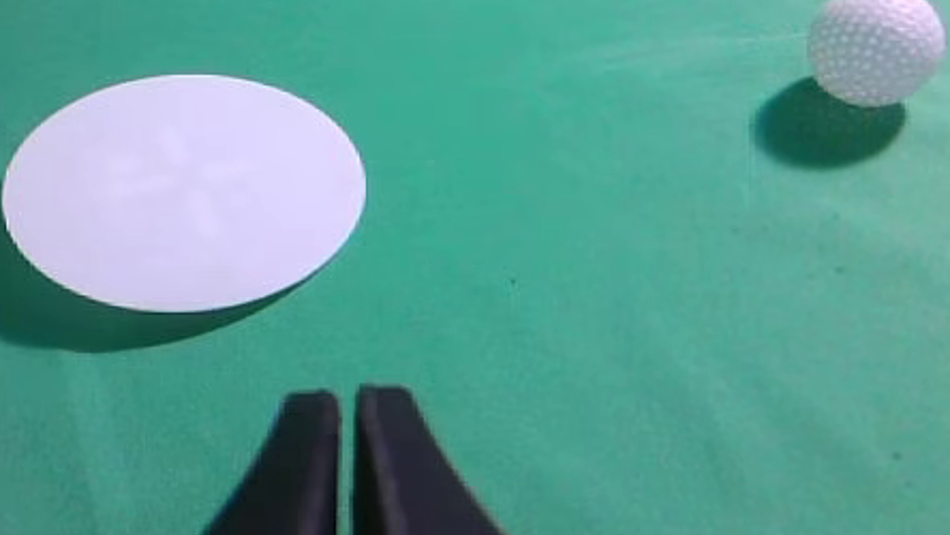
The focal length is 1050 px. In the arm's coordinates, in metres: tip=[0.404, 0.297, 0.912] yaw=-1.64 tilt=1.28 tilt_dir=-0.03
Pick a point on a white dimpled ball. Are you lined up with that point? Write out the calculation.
White dimpled ball: pixel (876, 41)
Going straight down, the gripper lands: below the picture
Offset right in the picture ~ 0.156 m
Offset up in the picture ~ 0.215 m
Picture right, in the arm's axes = (cos(yaw), sin(yaw)) = (cos(-1.64), sin(-1.64)) = (-0.069, -0.998)
Picture up, in the arm's axes = (-sin(yaw), cos(yaw)) = (0.998, -0.069)
Move = offset right * picture right + offset up * picture up = 0.156 * (-0.069, -0.998) + 0.215 * (0.998, -0.069) = (0.204, -0.171) m
Target = tip + move = (0.404, 0.297) + (0.204, -0.171) = (0.608, 0.126) m
Distance to move = sqrt(0.204**2 + (-0.171)**2) = 0.266 m
Lined up (within 0.02 m)? 0.266 >= 0.02, so no
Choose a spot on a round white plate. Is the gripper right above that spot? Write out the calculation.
Round white plate: pixel (176, 195)
Going straight down, the gripper lands: below the picture
Offset right in the picture ~ -0.068 m
Offset up in the picture ~ 0.196 m
Picture right, in the arm's axes = (cos(yaw), sin(yaw)) = (cos(-1.64), sin(-1.64)) = (-0.069, -0.998)
Picture up, in the arm's axes = (-sin(yaw), cos(yaw)) = (0.998, -0.069)
Move = offset right * picture right + offset up * picture up = -0.068 * (-0.069, -0.998) + 0.196 * (0.998, -0.069) = (0.200, 0.054) m
Target = tip + move = (0.404, 0.297) + (0.200, 0.054) = (0.604, 0.351) m
Distance to move = sqrt(0.200**2 + 0.054**2) = 0.207 m
Lined up (within 0.02 m)? 0.207 >= 0.02, so no
